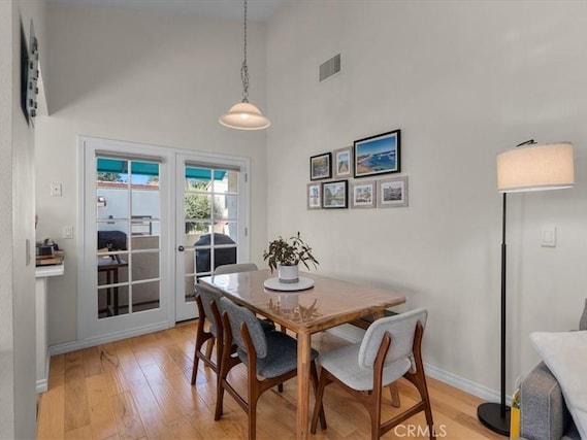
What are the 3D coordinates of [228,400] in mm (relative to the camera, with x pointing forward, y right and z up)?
(2280, -461, -1294)

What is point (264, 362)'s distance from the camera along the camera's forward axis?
185cm

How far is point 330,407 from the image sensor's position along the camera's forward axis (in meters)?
2.14

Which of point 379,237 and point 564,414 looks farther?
point 379,237

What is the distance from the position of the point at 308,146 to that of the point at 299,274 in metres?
1.62

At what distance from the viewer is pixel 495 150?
2.10m

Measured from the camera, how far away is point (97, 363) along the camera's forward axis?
288cm

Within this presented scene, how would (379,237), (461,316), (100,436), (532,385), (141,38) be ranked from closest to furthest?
(532,385) < (100,436) < (461,316) < (379,237) < (141,38)

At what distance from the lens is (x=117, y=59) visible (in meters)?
3.41

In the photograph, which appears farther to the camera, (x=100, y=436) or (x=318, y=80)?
(x=318, y=80)

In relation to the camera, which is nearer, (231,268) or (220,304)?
(220,304)

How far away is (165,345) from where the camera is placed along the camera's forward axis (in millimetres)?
3226

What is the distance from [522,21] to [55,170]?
3962 mm

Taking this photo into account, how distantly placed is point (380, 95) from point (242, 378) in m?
2.73

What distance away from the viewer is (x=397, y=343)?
1.55 metres

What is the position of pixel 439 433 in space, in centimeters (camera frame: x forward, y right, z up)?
(186, 88, -128)

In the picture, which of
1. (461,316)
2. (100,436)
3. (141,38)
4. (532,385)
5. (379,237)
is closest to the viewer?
(532,385)

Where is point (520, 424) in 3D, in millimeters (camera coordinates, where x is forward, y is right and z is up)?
(1241, 923, -830)

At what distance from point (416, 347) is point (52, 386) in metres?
2.69

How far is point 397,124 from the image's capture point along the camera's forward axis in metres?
2.74

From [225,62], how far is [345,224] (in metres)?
2.63

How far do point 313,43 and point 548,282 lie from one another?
3.29 m

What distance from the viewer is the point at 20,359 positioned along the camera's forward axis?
1.19 meters
